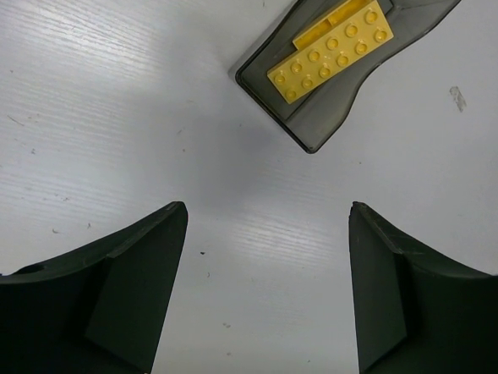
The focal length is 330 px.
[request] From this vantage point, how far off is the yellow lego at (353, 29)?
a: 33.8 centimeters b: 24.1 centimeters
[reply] b
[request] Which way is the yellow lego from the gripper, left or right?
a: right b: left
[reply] a
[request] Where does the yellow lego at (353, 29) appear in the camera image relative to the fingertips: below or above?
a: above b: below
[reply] a
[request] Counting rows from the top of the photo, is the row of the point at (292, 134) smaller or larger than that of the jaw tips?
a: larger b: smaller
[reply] b
